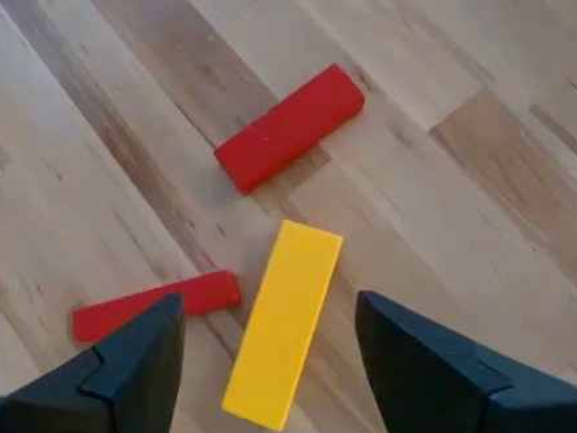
Prompt: Calling sorted(objects, key=lambda o: o.y) on pixel coordinates with y pointing down, which is last, the red bar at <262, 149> or the yellow block at <306, 249>? Answer in JSON.
Response: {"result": "the yellow block"}

Prompt: To crop the red bar out of the photo while keeping the yellow block at <306, 249>, which edge should you trim from: bottom or top? Answer in JSON.
Response: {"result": "top"}

